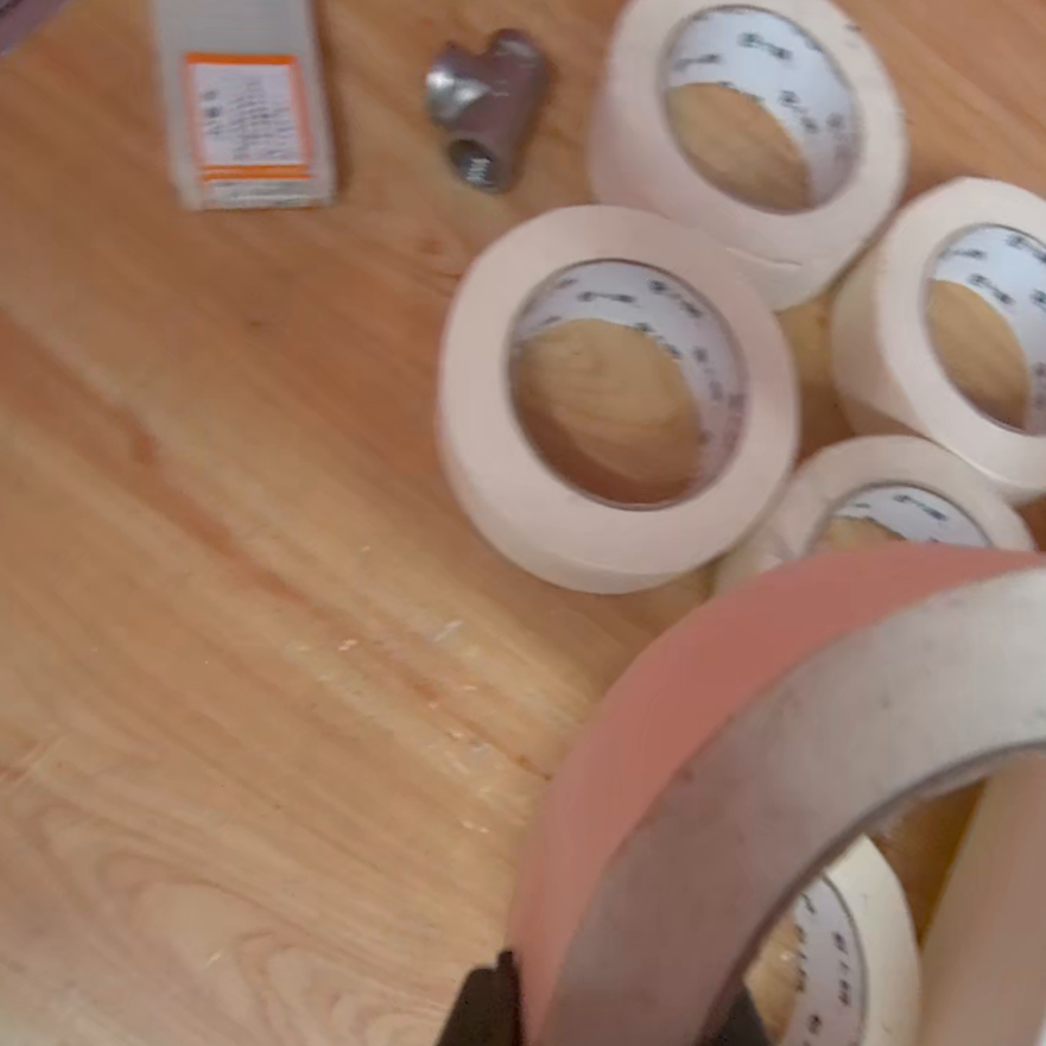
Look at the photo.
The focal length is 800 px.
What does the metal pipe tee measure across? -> Probably around 3.9 cm.
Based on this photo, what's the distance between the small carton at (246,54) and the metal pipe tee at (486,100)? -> ~7.8 cm
